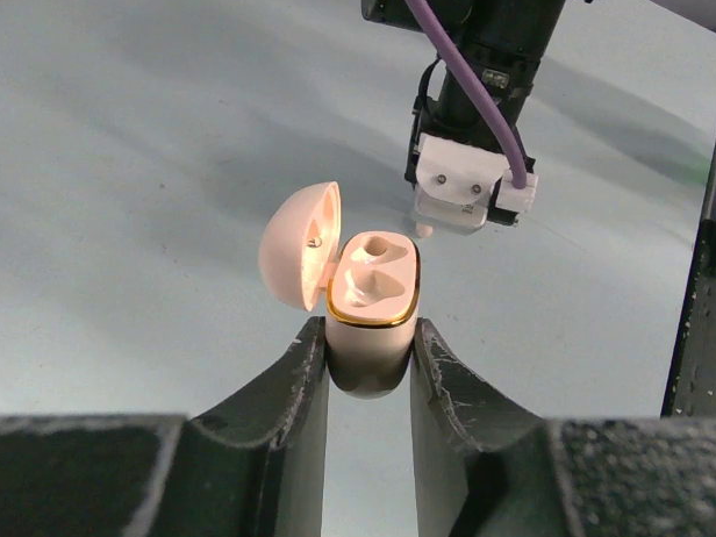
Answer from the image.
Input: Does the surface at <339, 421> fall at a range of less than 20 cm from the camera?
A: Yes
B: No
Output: B
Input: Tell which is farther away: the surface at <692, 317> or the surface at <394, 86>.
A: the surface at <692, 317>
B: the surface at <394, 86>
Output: B
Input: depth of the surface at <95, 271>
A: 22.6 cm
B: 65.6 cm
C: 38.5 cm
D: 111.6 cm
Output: C
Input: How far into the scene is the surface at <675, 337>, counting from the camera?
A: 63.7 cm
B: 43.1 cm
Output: B
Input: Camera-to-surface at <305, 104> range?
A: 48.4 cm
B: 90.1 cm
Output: A
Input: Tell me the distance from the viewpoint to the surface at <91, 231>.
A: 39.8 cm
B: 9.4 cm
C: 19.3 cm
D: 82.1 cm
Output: A
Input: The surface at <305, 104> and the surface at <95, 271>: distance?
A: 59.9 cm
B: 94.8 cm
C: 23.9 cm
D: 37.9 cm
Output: C
